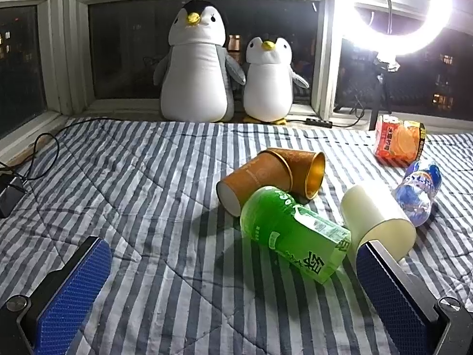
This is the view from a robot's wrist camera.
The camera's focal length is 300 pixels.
<question>what move in the camera's directions, left/right, up/down and forward/back, gets the cup at (266, 169) to where the green bottle at (274, 220) is?
1. right 0.001 m; down 0.050 m; back 0.083 m 2. right 0.001 m; up 0.050 m; back 0.083 m</question>
<answer>1</answer>
<question>Is the green bottle at (274, 220) narrow enough for the fingers, given they open to 0.08 m?
1. Yes 2. No</question>
<answer>1</answer>
